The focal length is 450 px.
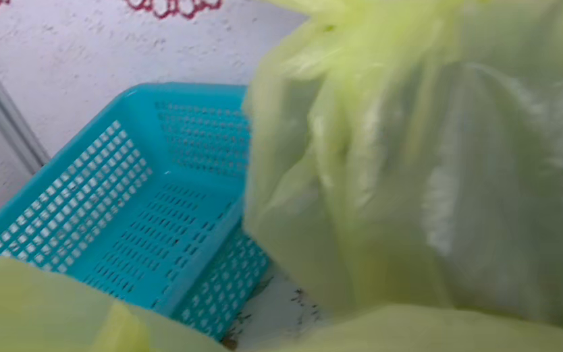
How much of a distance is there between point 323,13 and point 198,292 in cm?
19.5

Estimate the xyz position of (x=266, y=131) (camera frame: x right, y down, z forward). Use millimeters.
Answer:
(-8, -18, 193)

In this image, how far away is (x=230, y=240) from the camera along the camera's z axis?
0.31 meters

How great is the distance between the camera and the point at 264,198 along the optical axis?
19.7 centimetres

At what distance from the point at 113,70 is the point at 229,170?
0.18m

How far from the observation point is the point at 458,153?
0.492 ft

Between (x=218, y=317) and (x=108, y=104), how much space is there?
0.28 meters

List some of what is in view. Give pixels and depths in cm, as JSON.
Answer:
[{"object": "teal basket", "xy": [134, 192], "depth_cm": 52.3}]

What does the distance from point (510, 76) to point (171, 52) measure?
0.38 metres

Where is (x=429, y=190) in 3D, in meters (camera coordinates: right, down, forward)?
(0.040, 0.003, 0.153)

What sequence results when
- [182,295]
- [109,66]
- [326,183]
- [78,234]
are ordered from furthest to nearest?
[109,66]
[78,234]
[182,295]
[326,183]

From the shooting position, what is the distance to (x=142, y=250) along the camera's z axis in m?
0.47

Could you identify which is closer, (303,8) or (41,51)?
(303,8)

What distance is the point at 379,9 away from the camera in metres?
0.18

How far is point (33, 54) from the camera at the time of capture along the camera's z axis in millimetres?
524

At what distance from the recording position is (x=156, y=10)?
1.441 feet

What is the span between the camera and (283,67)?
0.19m

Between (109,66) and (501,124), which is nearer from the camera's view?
(501,124)
